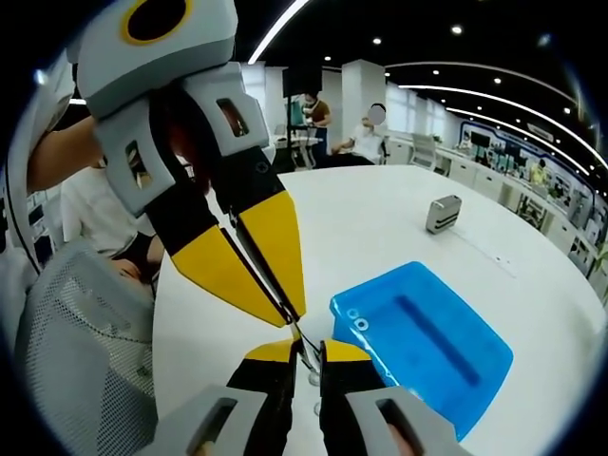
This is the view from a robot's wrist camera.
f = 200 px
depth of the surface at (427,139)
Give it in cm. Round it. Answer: 213
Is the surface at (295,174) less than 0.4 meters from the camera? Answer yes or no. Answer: No.
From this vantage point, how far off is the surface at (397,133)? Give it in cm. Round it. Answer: 387
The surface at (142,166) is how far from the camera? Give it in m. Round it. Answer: 0.06
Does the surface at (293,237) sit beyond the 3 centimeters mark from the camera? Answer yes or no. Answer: Yes.
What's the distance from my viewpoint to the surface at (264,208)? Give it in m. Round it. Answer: 0.07
